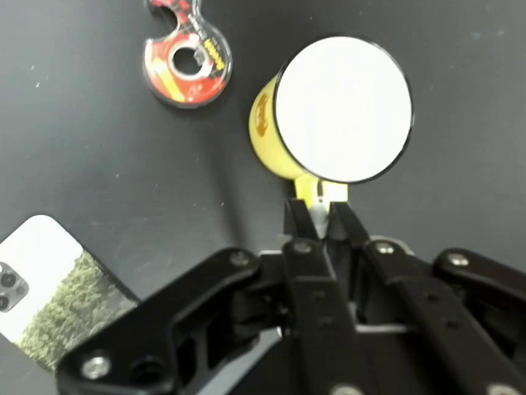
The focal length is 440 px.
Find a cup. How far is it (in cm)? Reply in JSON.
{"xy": [331, 115], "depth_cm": 27.5}
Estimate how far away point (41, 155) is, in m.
0.32
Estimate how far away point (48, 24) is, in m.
0.32
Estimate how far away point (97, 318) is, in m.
0.31
